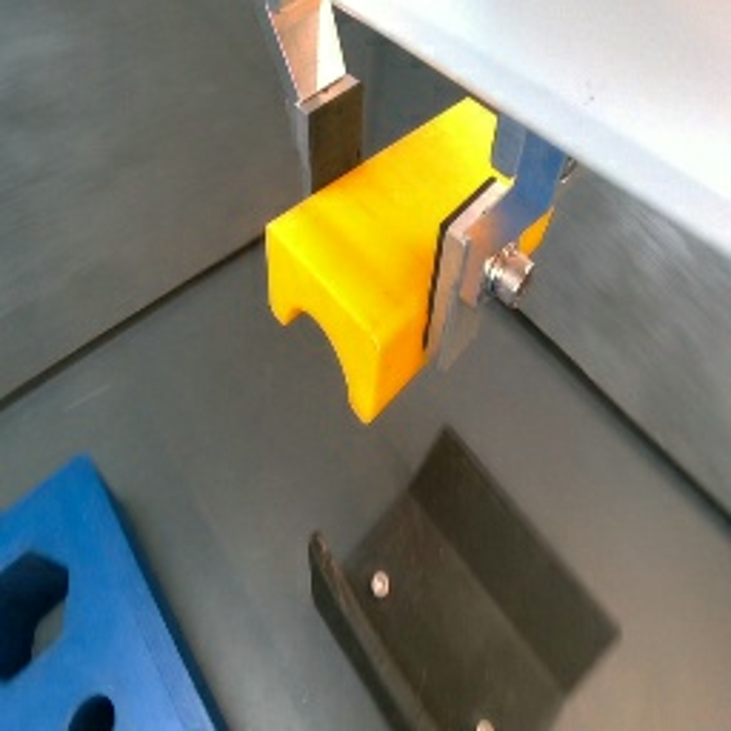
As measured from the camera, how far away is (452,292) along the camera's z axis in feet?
0.355

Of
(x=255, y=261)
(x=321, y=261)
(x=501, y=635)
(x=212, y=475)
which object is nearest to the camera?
(x=321, y=261)

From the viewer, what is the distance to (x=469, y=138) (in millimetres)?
165

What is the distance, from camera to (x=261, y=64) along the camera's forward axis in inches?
14.45

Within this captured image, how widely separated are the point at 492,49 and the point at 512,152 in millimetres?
33

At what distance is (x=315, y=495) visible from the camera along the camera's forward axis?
11.20 inches

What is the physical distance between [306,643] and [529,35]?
23.9 centimetres

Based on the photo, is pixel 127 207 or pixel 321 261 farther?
pixel 127 207

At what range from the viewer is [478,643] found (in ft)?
0.798

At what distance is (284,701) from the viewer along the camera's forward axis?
0.232m

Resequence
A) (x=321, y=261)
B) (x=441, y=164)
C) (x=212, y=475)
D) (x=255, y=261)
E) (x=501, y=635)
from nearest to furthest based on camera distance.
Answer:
(x=321, y=261) < (x=441, y=164) < (x=501, y=635) < (x=212, y=475) < (x=255, y=261)

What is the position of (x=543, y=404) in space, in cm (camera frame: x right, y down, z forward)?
(13.6, 1.9, 32.5)

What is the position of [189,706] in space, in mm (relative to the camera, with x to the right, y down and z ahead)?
(-70, 107, 186)

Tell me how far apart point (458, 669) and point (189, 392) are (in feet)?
0.711

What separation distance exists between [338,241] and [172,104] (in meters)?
0.273

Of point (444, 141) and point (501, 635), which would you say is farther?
point (501, 635)

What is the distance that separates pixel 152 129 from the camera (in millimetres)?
329

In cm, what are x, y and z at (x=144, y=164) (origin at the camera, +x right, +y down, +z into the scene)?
(-15.7, -11.3, 32.8)

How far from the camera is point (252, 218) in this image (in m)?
0.374

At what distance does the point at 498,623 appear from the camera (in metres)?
0.248

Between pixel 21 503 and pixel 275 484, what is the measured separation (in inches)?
5.23

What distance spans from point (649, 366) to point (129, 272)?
374 millimetres
